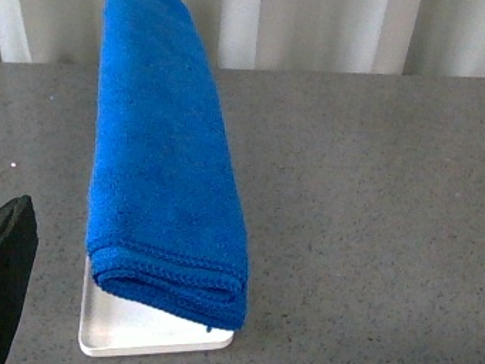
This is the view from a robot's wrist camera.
The towel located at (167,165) or the white tray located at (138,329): which one is nearer the fingertips? The towel.
